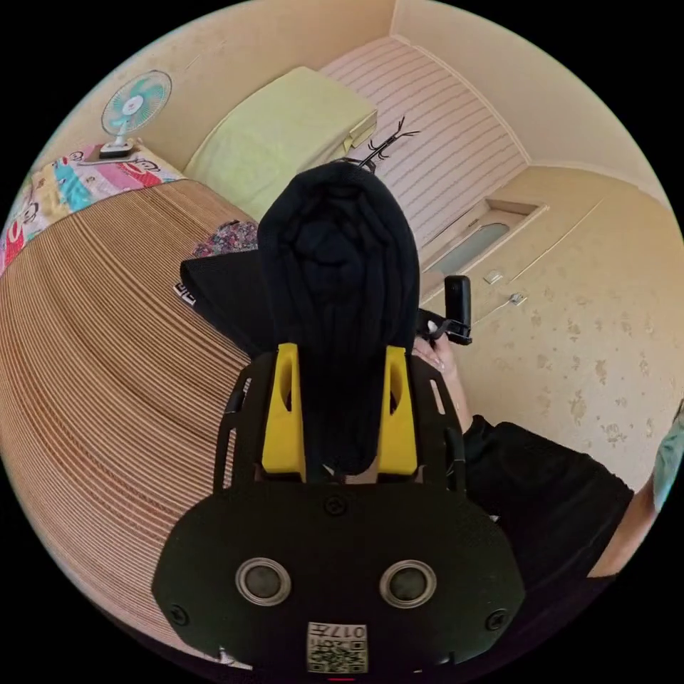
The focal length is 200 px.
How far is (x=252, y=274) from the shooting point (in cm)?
40.9
